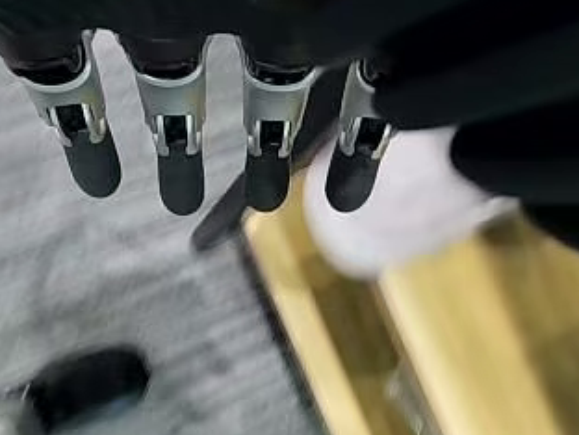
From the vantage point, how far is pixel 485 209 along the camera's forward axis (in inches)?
11.08

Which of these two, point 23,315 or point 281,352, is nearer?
point 23,315

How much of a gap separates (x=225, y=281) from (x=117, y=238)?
123 mm

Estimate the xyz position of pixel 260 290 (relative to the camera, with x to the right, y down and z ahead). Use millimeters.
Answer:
(-32, 80, 631)

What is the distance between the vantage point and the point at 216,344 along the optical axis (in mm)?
594

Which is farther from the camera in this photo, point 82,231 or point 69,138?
point 82,231

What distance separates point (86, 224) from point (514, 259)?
406 mm

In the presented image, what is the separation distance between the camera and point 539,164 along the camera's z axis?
0.10 meters

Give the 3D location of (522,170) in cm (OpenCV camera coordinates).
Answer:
(3.7, -0.7, 10.3)

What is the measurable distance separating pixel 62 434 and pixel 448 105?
0.53 meters

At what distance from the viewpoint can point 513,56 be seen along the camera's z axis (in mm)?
73

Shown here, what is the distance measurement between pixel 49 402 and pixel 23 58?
1.517 ft

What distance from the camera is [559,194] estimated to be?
100 mm

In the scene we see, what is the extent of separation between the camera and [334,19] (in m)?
0.07

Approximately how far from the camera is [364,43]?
0.241 ft

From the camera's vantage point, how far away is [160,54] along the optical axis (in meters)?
0.13

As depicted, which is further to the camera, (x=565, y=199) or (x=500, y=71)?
(x=565, y=199)

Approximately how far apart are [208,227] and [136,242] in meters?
0.09

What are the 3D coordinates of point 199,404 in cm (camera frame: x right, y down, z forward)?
(-9.2, 19.1, 56.9)

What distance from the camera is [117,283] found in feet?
1.87

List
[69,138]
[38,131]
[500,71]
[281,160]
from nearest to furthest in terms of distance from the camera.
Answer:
1. [500,71]
2. [69,138]
3. [281,160]
4. [38,131]

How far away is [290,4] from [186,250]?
0.55 m

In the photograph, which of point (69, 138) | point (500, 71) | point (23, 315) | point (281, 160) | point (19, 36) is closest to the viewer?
point (500, 71)
